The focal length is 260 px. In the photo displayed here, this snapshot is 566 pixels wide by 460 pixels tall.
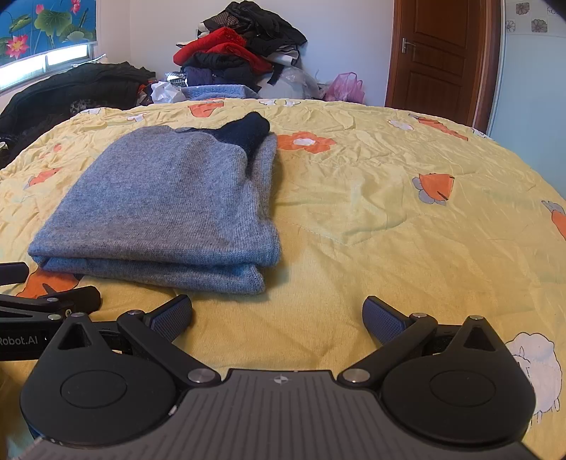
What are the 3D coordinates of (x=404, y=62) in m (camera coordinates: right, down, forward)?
(1.082, -1.506, 1.731)

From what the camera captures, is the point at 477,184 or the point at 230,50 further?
the point at 230,50

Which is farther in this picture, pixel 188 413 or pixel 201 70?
pixel 201 70

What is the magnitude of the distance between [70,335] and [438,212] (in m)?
0.288

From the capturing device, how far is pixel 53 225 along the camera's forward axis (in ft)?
0.537

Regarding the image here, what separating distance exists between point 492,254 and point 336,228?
149 millimetres

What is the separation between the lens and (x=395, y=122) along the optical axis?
1.671ft

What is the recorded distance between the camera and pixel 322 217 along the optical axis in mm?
217

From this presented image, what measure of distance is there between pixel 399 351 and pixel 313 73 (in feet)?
8.073

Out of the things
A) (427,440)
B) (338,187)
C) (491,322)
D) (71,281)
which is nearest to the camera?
(427,440)

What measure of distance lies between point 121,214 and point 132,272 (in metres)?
0.060

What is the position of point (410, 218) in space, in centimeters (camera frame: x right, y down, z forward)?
(12.0, -1.6, 22.1)

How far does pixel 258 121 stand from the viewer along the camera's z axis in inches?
11.37

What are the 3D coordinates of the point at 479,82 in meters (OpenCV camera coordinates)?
(1.861, -1.432, 1.603)

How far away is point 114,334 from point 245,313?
8.0cm

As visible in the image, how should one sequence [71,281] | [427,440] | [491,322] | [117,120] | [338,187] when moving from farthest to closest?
[117,120] > [338,187] > [71,281] > [491,322] > [427,440]

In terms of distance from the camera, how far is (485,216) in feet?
0.744

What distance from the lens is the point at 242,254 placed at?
0.489 ft

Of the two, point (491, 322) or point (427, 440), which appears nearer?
point (427, 440)

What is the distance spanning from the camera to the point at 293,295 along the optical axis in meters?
0.155

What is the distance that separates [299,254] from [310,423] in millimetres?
142

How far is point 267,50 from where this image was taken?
1504 millimetres

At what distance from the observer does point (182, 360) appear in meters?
0.061
